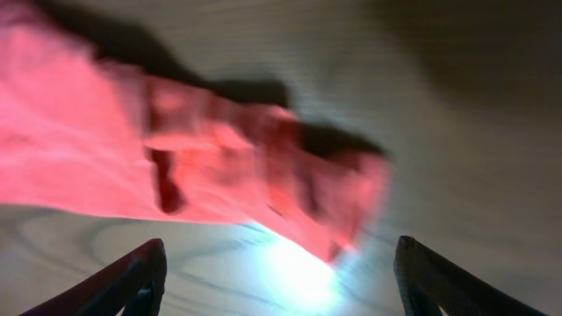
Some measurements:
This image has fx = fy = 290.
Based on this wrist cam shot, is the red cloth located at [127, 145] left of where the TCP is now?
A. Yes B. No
A
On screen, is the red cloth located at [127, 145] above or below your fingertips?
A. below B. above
B
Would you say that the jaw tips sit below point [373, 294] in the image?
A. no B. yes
A
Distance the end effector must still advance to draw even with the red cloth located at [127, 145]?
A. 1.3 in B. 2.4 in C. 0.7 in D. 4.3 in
D
